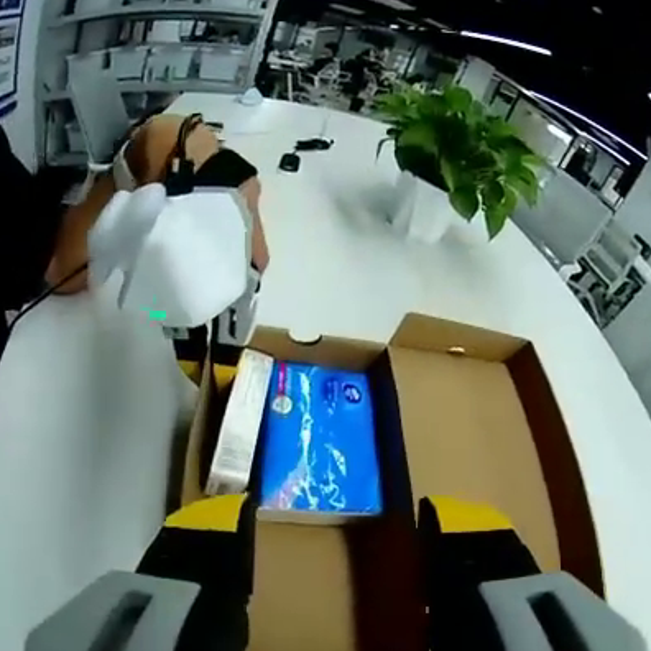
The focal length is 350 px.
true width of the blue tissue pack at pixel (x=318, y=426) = 9.4 centimetres
